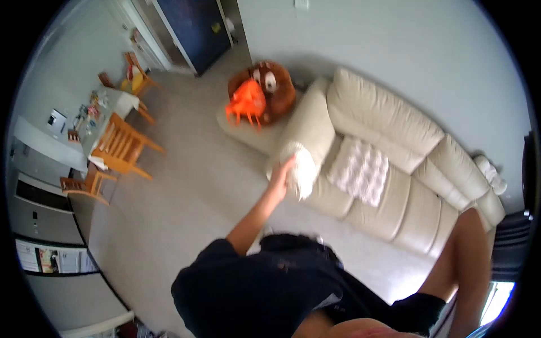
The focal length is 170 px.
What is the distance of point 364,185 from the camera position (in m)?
1.092

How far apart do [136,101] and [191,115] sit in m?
0.873

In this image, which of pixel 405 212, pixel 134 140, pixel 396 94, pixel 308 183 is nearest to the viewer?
pixel 308 183

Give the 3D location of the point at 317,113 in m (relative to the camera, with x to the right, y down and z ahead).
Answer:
(0.350, -0.463, 1.207)

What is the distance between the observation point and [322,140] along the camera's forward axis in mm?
1197

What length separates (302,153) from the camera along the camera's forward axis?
1.775 ft

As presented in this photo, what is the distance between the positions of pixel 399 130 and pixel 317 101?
67.9cm

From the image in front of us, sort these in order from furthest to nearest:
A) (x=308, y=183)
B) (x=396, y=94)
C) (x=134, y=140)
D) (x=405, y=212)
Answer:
(x=134, y=140) > (x=405, y=212) > (x=396, y=94) > (x=308, y=183)

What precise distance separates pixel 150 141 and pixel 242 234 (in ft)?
6.225

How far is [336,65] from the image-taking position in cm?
96.2

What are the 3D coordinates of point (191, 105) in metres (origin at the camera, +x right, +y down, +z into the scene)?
(-0.970, -0.847, 1.840)

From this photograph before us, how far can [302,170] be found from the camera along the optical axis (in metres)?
0.538

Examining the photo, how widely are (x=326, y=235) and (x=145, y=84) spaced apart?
9.569 ft

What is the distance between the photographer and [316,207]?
4.125 ft

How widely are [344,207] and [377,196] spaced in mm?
270

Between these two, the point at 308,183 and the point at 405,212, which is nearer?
the point at 308,183

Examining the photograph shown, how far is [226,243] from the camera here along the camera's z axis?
365 mm

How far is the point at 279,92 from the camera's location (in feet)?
4.025

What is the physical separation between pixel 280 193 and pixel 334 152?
0.870 metres

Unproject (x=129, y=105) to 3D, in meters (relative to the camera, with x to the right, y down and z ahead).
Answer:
(-1.780, -0.875, 1.497)

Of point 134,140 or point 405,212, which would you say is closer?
point 405,212

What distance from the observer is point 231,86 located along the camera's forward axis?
1.282m
